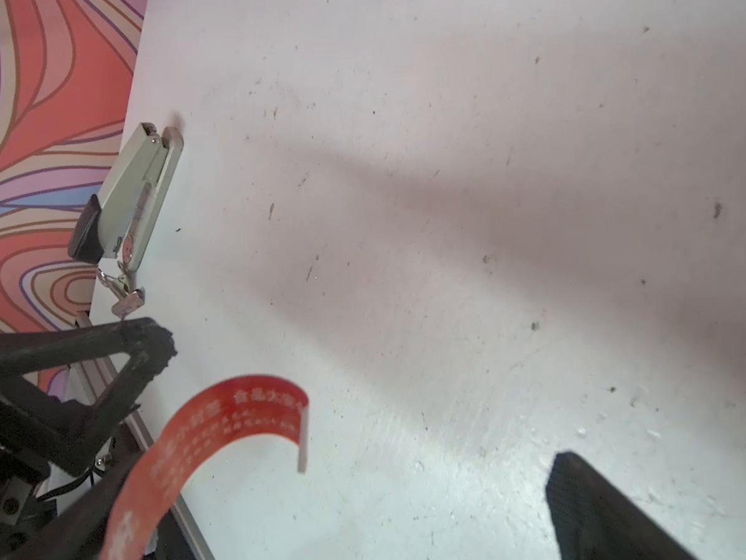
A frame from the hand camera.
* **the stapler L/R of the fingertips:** left
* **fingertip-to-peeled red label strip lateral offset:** left by 1.2 inches
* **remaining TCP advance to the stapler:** 11.8 inches
